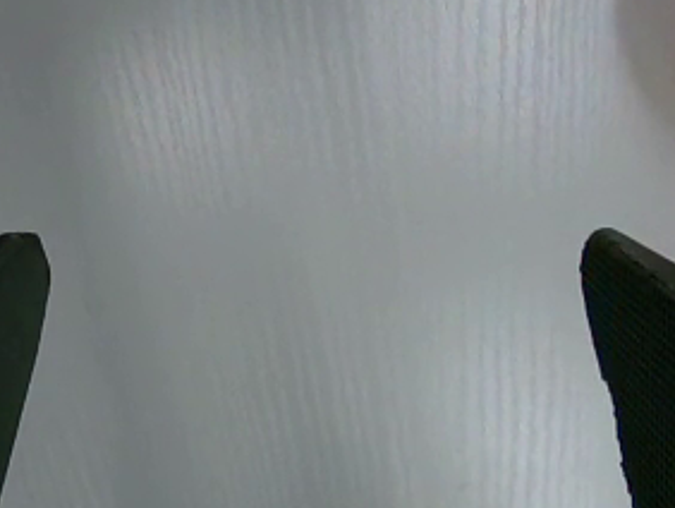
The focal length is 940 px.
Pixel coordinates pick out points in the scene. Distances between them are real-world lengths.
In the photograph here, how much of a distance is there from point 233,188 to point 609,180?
0.366 ft

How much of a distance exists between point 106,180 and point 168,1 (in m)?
0.048

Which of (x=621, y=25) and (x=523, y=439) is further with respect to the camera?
(x=523, y=439)

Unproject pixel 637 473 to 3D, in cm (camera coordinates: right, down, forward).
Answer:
(4.0, 2.9, 13.1)

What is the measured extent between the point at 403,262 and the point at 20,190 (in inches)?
4.18

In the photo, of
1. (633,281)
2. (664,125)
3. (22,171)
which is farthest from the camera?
(664,125)

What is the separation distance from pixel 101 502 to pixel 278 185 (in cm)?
10.9

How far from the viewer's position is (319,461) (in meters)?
0.295

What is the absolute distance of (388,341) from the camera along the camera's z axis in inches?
11.03

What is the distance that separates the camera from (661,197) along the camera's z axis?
0.932 ft

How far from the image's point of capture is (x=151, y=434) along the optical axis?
10.69 inches

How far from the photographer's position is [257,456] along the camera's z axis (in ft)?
0.940

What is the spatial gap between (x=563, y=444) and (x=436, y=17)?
15.9 cm

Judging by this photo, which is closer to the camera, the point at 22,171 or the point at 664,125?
the point at 22,171

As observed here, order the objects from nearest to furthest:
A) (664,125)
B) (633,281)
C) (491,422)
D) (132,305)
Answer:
1. (633,281)
2. (132,305)
3. (664,125)
4. (491,422)

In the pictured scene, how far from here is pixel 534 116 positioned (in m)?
0.257

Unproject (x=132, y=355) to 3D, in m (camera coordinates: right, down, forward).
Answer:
(-0.056, 0.027, 0.257)

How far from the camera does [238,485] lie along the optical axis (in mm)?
290

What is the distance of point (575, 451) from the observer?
0.326 metres

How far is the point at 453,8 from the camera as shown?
0.234m

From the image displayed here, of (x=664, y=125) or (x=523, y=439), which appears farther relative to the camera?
(x=523, y=439)

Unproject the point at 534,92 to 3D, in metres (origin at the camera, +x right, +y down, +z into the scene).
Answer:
(0.054, -0.044, 0.253)

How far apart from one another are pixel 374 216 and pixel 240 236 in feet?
0.122
